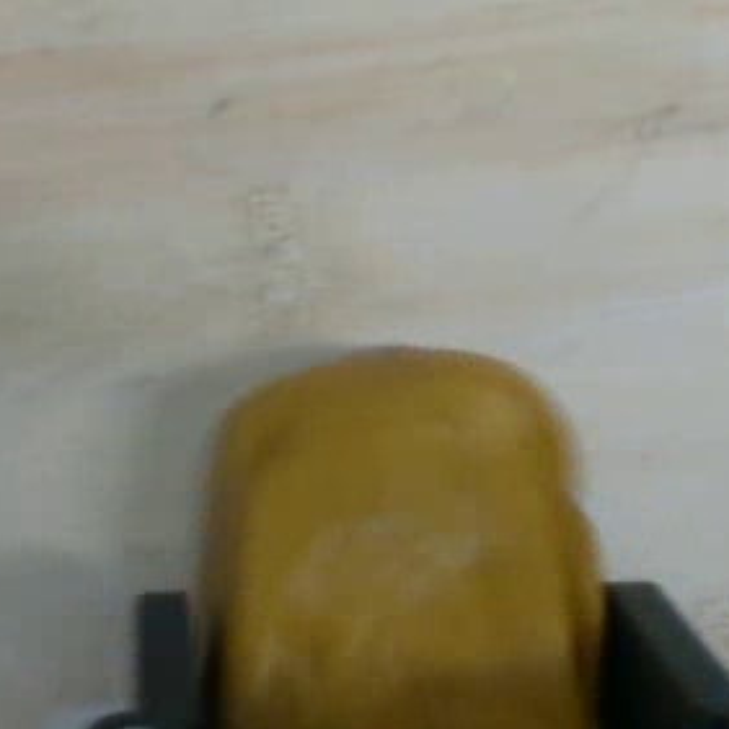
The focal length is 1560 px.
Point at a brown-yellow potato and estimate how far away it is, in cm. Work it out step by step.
Location: (407, 595)
Endpoints: (207, 625), (598, 629)
Size in the image = √((598 − 207)² + (629 − 625)²) = 391 px
True size ≈ 4.4 cm
Depth = focal length × true size ÷ size in the image = 1560 × 4.4 ÷ 391 = 17.6 cm
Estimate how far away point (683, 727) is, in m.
0.15
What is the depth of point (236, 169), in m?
0.21
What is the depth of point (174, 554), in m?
0.20
